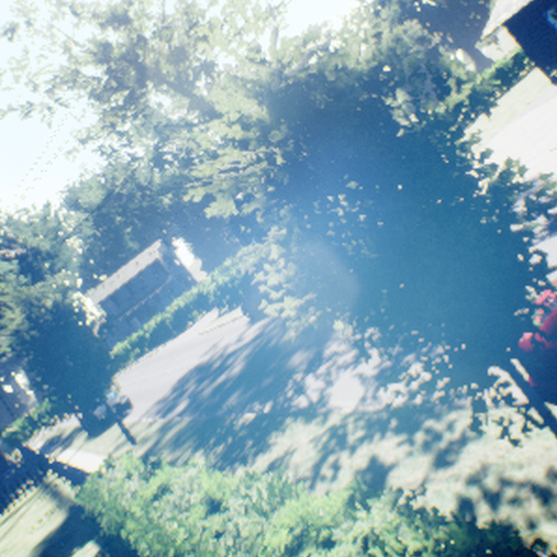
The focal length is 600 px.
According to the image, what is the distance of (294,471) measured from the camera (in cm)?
1096

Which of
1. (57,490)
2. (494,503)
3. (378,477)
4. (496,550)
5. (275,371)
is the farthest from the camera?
(57,490)

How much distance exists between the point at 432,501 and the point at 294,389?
8.21m

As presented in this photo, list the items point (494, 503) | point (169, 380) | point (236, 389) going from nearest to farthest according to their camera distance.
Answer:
1. point (494, 503)
2. point (236, 389)
3. point (169, 380)

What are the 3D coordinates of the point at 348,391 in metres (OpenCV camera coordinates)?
(1.37, 2.16, 12.94)

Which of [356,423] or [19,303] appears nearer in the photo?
[356,423]

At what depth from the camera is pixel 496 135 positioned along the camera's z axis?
1214 inches

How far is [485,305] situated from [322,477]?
5469mm

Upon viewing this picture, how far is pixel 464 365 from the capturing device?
18.6ft

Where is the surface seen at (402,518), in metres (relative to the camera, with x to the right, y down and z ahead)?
(0.77, 1.48, 4.26)

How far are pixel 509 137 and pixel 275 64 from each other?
2497cm

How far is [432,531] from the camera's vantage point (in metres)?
4.05

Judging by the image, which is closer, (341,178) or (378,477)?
(341,178)

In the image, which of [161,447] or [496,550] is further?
[161,447]

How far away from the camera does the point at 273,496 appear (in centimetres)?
584

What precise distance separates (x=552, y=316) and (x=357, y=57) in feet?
10.7

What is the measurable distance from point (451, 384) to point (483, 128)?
35.6 meters

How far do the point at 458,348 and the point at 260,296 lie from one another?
24.4 metres

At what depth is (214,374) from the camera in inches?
987

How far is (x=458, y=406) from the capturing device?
29.6ft

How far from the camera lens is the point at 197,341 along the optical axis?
133 ft

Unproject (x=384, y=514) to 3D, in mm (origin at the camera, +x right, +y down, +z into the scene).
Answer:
(679, 1515, 4411)

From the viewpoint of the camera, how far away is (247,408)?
17.1m
